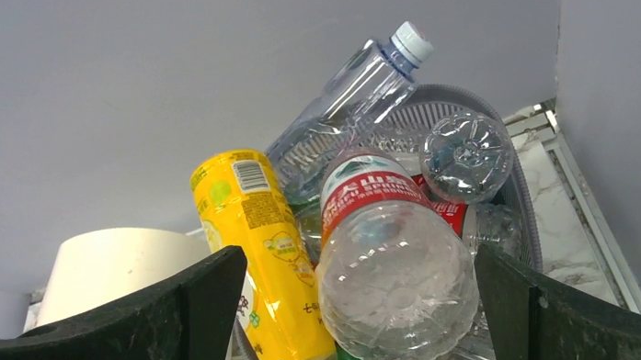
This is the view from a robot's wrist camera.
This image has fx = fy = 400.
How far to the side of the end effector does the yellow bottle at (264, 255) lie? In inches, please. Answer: 2.7 in left.
